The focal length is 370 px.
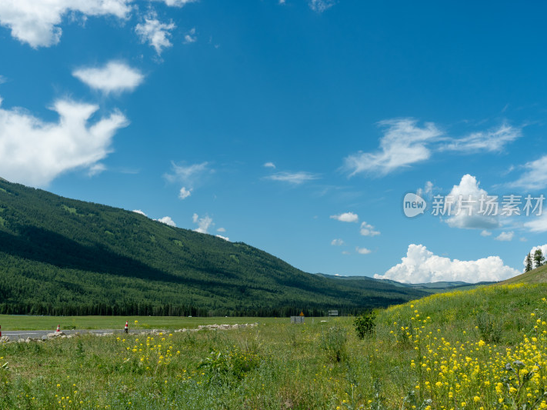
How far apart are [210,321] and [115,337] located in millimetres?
48338

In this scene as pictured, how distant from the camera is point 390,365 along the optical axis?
10632 mm

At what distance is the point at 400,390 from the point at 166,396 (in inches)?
191

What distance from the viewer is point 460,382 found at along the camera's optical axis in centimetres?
686

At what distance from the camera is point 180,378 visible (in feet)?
32.9

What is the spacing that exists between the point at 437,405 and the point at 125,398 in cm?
614

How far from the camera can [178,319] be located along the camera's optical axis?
6785 centimetres

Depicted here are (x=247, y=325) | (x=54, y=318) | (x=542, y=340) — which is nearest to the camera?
(x=542, y=340)

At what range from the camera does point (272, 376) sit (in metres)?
8.75

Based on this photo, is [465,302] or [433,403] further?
[465,302]

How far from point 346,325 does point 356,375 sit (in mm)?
12842

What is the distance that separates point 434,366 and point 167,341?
11.1 metres

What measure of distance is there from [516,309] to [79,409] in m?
19.5

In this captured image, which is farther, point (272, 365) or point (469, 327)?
point (469, 327)

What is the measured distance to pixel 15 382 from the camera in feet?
27.2

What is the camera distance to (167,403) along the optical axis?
712 centimetres

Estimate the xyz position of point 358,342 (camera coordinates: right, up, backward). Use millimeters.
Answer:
(3279, -5353, -14609)

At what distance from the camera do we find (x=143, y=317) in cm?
7250

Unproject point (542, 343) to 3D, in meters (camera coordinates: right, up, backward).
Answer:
(6.29, -3.24, -8.87)

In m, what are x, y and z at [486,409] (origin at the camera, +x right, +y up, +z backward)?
(3.22, -3.09, -5.72)

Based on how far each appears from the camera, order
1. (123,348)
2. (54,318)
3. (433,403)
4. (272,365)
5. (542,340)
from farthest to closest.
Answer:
(54,318) > (123,348) > (272,365) > (542,340) > (433,403)

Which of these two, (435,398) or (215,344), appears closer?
(435,398)

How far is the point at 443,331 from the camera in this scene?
52.3ft
